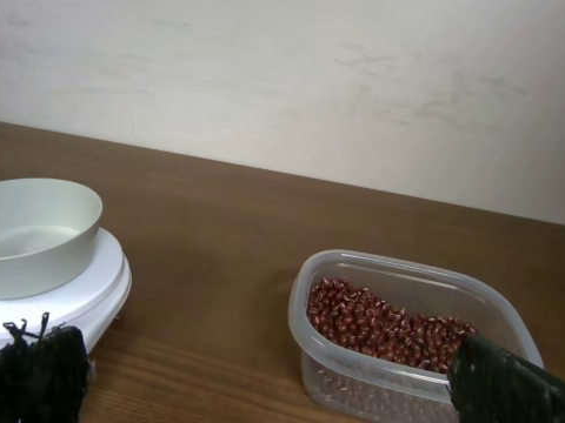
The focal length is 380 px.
gripper approach offset of the bowl at pixel (7,234)	21.8 centimetres.
required lateral move for the bowl at pixel (7,234)	Left.
